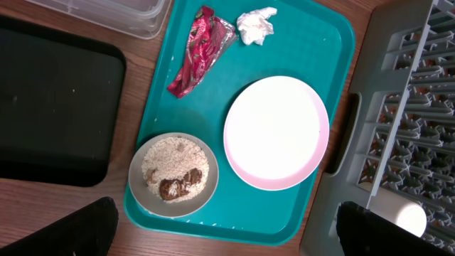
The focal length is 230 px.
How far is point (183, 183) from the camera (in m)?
0.338
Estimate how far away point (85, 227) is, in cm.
7.5
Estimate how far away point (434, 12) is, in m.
0.361
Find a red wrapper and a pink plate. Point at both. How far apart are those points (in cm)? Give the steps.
Red wrapper: at (212, 36), depth: about 32.9 cm
Pink plate: at (275, 138), depth: about 39.0 cm
Offset in the image plane: about 18.0 cm
Depth offset = 39.0 - 32.9 = 6.1 cm
Straight-line distance = sqrt(offset in the image plane^2 + depth offset^2) = sqrt(18.0^2 + 6.1^2) = 19.0 cm
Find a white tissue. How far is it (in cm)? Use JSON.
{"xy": [254, 28], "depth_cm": 33.8}
